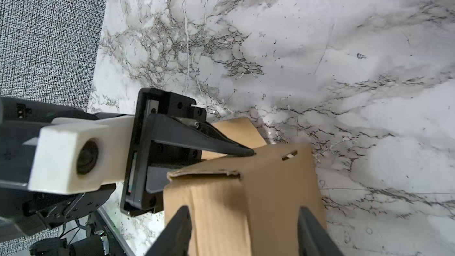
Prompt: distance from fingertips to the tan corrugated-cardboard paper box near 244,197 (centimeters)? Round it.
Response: Approximately 2cm

